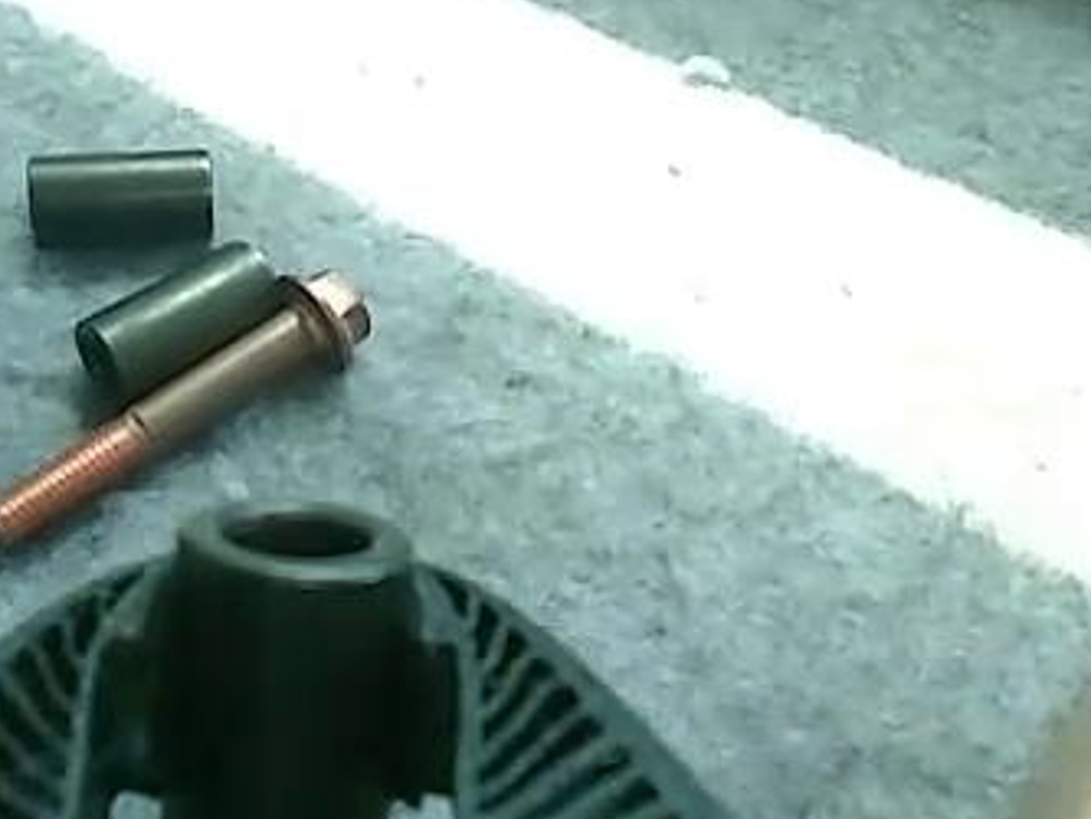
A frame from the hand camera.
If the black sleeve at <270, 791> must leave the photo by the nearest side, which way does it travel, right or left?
left
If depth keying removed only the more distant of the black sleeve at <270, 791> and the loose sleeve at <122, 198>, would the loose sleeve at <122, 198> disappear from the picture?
yes
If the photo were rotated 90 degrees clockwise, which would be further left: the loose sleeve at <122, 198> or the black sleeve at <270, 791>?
the black sleeve
